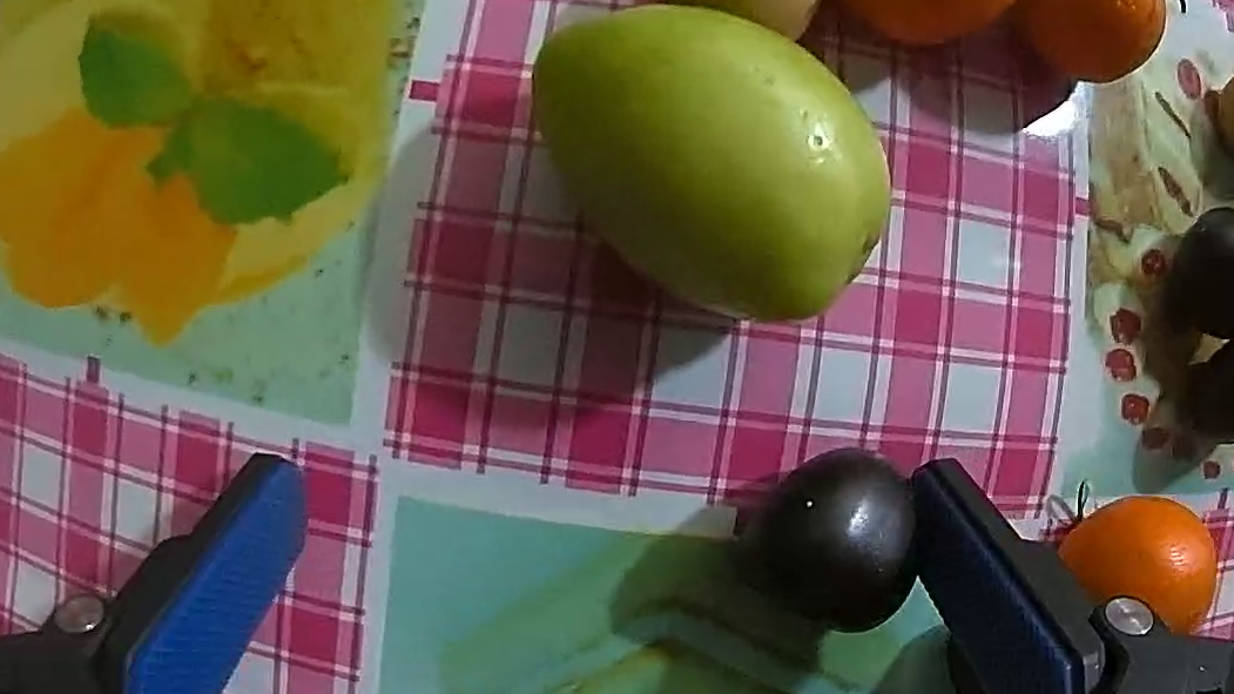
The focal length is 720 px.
To get the dark round fruit at (831, 543) out of the picture by the longest sideways route, do I slide it right or left?
left

To centre the dark round fruit at (831, 543) in the photo, should the camera be panned left or right?
right

